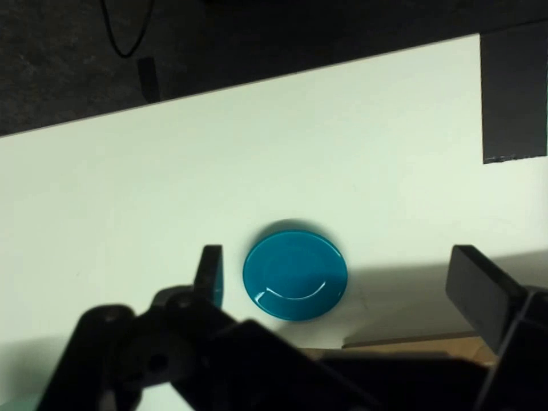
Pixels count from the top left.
- Is the point at x=452, y=42 less than 0.22 m out from the lens?
A. No
B. Yes
- A
- how far the point at x=414, y=304 from the point at x=382, y=297
A. 0.054 m
B. 0.092 m
C. 0.032 m
- C
- Taking depth into account, what's the distance between the point at x=504, y=53 and the point at x=75, y=189?
A. 0.622 m
B. 0.400 m
- B
- Please determine whether the point at x=382, y=297 is closer to the camera than the point at x=504, y=53.
A. No
B. Yes
- A
- Can you tell if the point at x=177, y=359 is closer to the camera than the point at x=26, y=222?
A. Yes
B. No
- A
- How far into the scene is the point at x=414, y=304, counting from the camera?
A. 0.422 m
B. 0.823 m
C. 0.111 m
D. 0.216 m
- A
- Give me the range from the camera to the point at x=75, y=189.
A. 0.040 m
B. 0.087 m
C. 0.189 m
D. 0.410 m
- D
